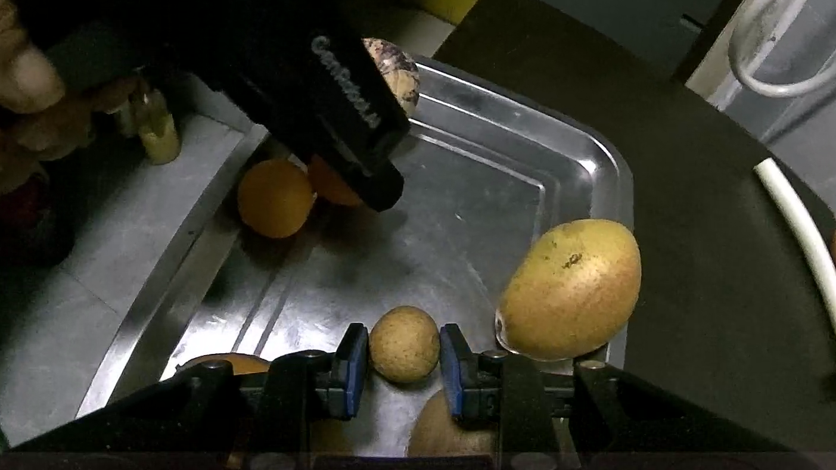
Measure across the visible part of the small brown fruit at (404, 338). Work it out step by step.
Physical size ≈ 2.8 cm
Edge pixels: (404, 305), (404, 385)
Size in the image = 385 - 305 = 80 px
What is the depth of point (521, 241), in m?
0.231
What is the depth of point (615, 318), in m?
0.169
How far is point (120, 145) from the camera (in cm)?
107.8
